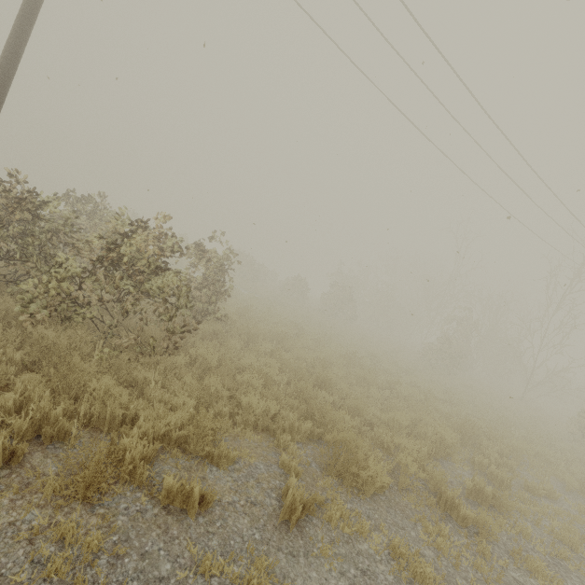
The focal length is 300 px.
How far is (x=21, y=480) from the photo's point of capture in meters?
2.87

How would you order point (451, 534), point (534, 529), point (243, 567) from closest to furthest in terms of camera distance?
point (243, 567) → point (451, 534) → point (534, 529)

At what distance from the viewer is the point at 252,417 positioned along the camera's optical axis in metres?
5.46

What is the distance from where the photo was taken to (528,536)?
5.19 metres

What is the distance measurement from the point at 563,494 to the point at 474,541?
5752mm

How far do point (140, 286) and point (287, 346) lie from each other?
20.2ft

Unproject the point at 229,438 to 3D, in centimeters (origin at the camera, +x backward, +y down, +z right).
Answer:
(-480, 236, -102)

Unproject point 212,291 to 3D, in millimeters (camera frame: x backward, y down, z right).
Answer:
(-9815, -23, -2644)

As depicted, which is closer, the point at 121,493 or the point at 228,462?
the point at 121,493

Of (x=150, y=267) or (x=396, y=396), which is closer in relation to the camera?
(x=150, y=267)

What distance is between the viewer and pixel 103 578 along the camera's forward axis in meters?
2.38

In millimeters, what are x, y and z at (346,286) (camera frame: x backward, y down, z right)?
(-27007, -485, 4884)

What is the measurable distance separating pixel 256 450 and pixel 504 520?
458 cm

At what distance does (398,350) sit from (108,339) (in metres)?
18.8

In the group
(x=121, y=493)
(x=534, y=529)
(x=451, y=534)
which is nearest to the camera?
(x=121, y=493)

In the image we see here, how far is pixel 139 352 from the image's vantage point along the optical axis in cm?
619

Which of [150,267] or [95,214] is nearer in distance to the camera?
[150,267]

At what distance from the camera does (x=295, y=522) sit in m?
3.49

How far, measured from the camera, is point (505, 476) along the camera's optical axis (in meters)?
6.72

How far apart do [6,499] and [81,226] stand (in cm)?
888

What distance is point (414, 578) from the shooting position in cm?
351

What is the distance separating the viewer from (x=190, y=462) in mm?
3949
